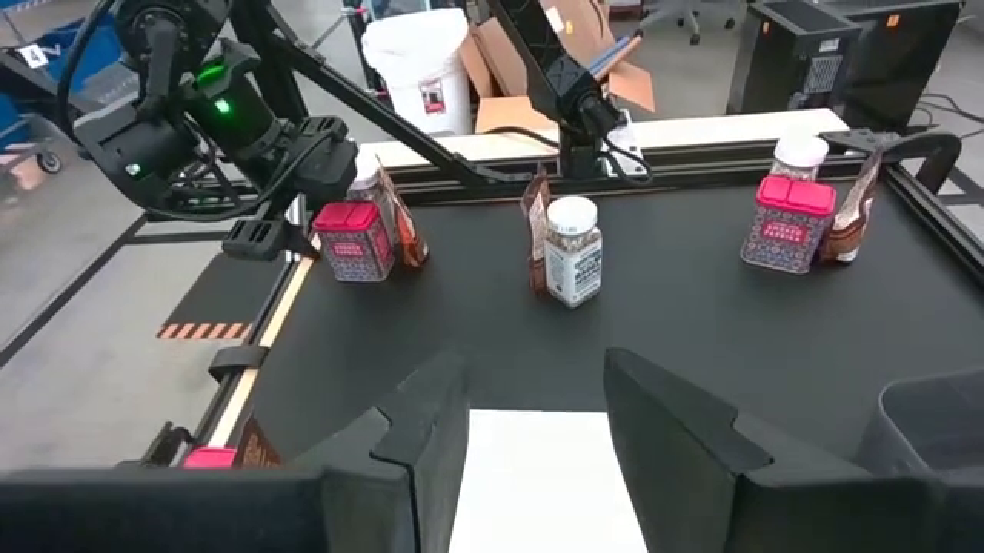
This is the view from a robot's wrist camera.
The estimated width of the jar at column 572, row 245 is 2.1 inches.
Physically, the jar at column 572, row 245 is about 4.4 inches in length.
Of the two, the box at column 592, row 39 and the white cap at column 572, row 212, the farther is the box.
